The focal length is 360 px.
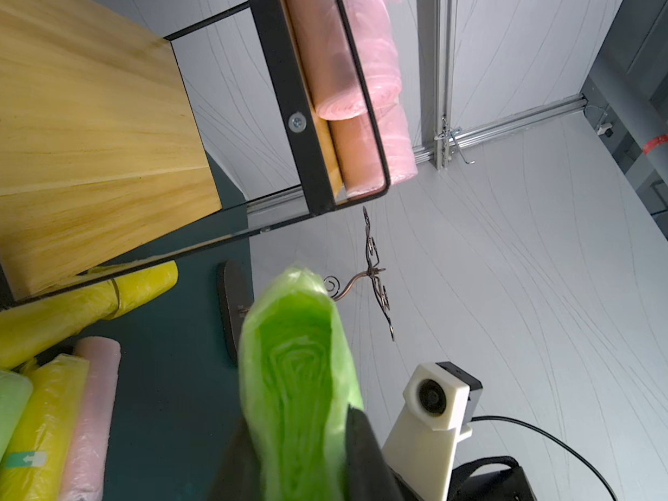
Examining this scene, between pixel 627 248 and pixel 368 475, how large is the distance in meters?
0.982

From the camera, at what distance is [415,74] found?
0.800 m

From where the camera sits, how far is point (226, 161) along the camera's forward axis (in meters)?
0.948

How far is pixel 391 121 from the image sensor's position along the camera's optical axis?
0.721ft

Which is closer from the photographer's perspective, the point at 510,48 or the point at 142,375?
the point at 142,375

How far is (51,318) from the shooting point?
0.333m

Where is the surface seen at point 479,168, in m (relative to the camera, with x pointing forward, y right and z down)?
(0.992, 0.382, -0.207)

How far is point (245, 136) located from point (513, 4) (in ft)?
2.021

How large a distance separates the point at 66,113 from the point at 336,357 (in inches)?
10.15

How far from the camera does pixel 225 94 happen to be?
2.474ft

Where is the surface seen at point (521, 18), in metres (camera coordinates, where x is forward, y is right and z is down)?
(0.723, 0.367, -0.432)

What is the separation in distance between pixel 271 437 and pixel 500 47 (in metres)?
0.901

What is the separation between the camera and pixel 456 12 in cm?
62.2

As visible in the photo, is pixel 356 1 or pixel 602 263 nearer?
pixel 356 1

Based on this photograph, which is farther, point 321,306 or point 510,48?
point 510,48

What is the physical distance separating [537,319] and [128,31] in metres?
0.875

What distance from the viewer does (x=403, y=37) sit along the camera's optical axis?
71.4 cm

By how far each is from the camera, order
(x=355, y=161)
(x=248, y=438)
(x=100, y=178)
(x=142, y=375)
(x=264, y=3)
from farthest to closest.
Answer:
(x=142, y=375), (x=100, y=178), (x=355, y=161), (x=264, y=3), (x=248, y=438)

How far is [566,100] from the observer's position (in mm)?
969

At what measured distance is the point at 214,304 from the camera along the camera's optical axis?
2.390 ft

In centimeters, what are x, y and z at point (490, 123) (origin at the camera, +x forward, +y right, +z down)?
(99.5, 41.6, -32.2)

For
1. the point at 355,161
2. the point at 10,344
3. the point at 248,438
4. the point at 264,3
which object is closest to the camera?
the point at 248,438

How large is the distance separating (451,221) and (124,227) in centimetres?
83.3
